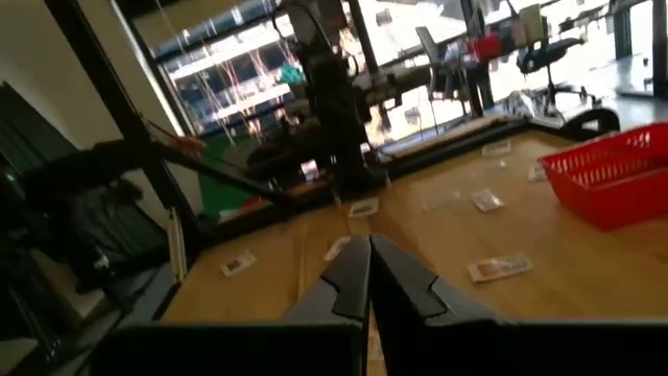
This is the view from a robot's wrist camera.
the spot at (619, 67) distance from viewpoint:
117.9 inches
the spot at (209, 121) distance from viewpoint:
122.1 inches
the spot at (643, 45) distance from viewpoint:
113.1 inches
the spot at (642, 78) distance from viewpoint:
103.1 inches
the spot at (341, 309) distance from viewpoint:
2.4 inches
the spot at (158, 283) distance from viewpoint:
24.8 inches
